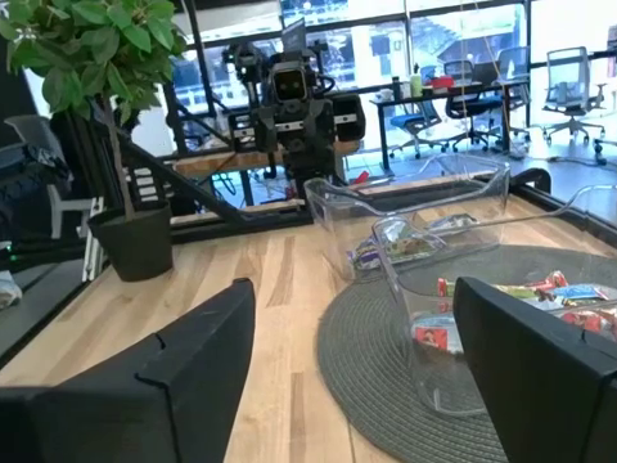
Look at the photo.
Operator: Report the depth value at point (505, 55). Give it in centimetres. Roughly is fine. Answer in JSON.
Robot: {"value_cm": 436}
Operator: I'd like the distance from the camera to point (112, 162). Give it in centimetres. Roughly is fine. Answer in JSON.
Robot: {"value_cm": 71}
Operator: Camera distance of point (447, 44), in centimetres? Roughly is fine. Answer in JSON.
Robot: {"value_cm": 441}
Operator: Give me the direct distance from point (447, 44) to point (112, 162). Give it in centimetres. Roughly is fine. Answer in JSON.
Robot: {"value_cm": 454}
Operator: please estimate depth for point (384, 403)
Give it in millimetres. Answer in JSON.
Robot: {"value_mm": 325}
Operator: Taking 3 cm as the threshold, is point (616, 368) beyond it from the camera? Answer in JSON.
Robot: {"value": true}
